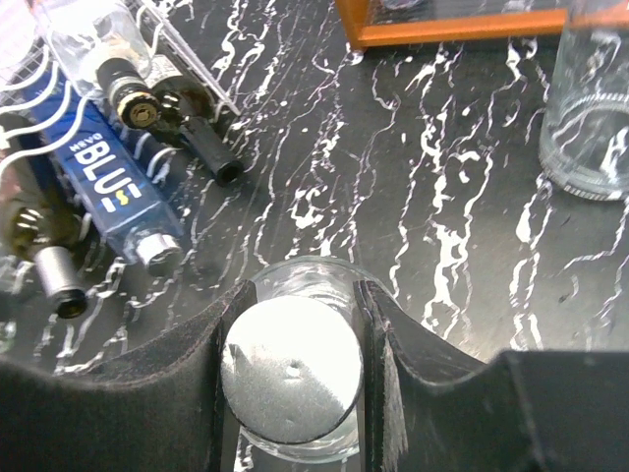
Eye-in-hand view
<question>What is the true 3D distance from the silver cap at x=291, y=370 to the blue bottle at x=111, y=182?</question>
<answer>352 millimeters.</answer>
<question>how far away is pixel x=187, y=134 from the camera in this shot</question>
<answer>411 millimeters.</answer>
<question>How far back from the lens is the silver cap at x=291, y=370?</question>
<answer>95 millimeters.</answer>
<question>The blue bottle at x=111, y=182 is how far from the camera?</question>
<answer>389 millimeters.</answer>
<question>Can you tell me which is farther away, pixel x=352, y=377 or pixel x=340, y=187?</question>
<answer>Pixel x=340, y=187.</answer>
